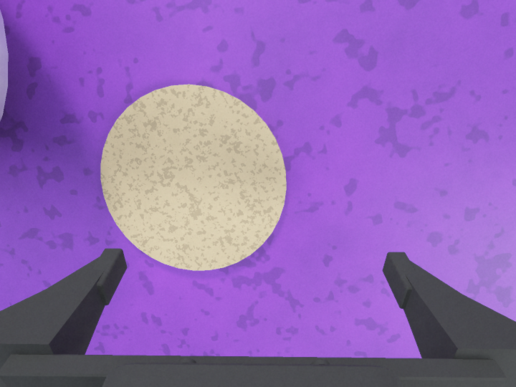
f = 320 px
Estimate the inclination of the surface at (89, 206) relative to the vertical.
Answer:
roughly 90 degrees
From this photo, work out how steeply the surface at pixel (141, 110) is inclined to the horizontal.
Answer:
roughly 0 degrees
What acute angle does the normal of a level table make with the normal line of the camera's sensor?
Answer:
roughly 15 degrees
